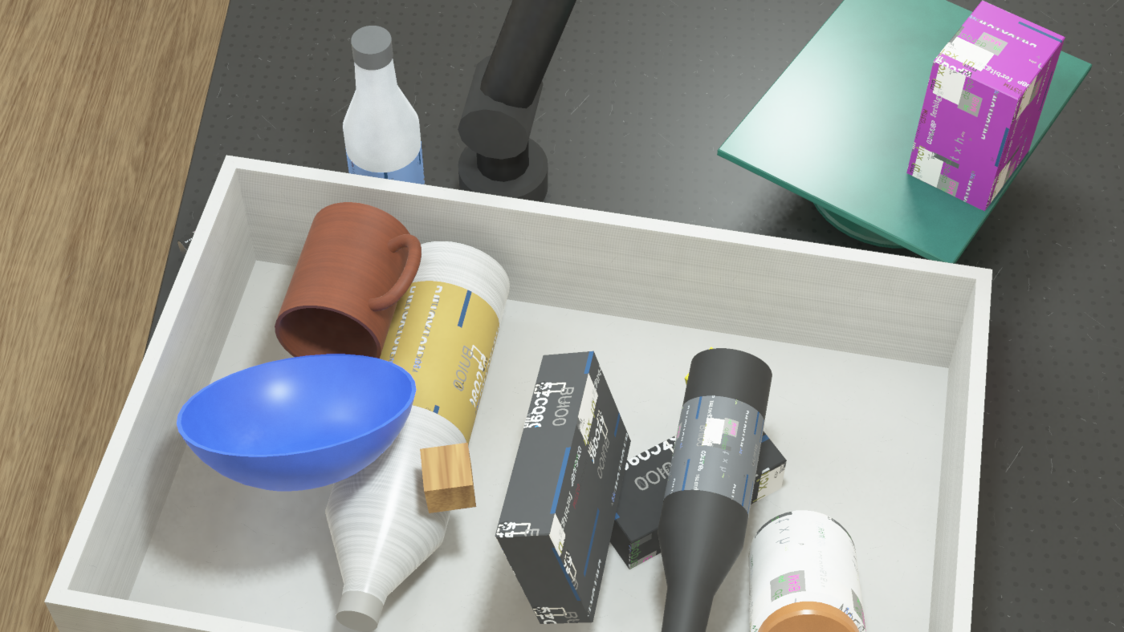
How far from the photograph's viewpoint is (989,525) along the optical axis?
4.409 ft

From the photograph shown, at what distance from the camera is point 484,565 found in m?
1.319

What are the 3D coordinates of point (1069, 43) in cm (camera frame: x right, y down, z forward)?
(47.1, -25.3, 165.0)

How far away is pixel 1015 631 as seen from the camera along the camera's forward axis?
4.237 ft

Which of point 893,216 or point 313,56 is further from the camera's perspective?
point 313,56

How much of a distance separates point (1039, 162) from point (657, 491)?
0.506 metres

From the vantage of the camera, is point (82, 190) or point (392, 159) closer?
point (392, 159)

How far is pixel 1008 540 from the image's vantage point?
1.336 metres

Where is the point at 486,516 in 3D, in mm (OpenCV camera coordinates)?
(-57, 151, 1344)

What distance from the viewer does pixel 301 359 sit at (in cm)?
132.3

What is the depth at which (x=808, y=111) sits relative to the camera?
1463mm

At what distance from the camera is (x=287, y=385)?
4.333ft

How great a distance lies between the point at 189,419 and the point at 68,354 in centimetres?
115.3

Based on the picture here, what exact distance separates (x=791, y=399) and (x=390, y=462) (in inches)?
13.26

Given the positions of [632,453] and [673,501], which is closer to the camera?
[673,501]

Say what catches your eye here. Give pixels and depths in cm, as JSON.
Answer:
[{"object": "box", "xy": [983, 104], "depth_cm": 132.1}, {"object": "mug", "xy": [348, 281], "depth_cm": 130.9}]

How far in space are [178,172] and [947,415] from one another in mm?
1455

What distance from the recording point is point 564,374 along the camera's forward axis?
1.259 m
